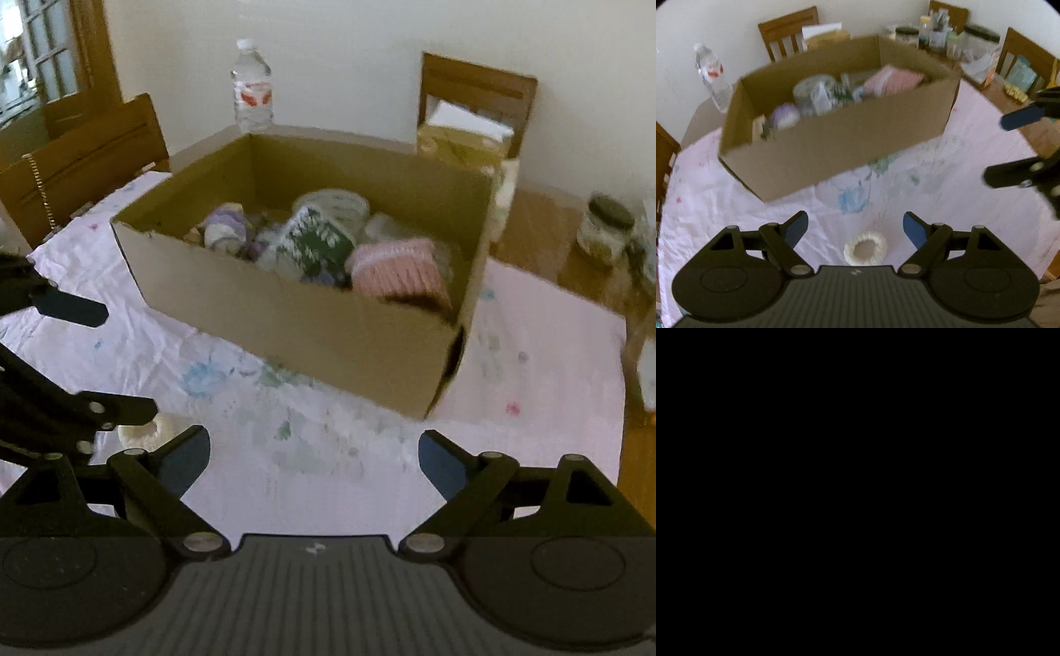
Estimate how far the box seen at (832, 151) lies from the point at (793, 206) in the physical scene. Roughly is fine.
9 cm
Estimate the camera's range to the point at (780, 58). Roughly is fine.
102 cm
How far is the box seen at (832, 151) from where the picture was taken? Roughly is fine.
20 cm
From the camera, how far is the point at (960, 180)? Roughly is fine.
22 cm
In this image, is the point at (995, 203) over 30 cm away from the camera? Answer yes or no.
no
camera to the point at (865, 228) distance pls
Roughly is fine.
21 cm
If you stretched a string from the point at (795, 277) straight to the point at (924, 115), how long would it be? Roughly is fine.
22 cm
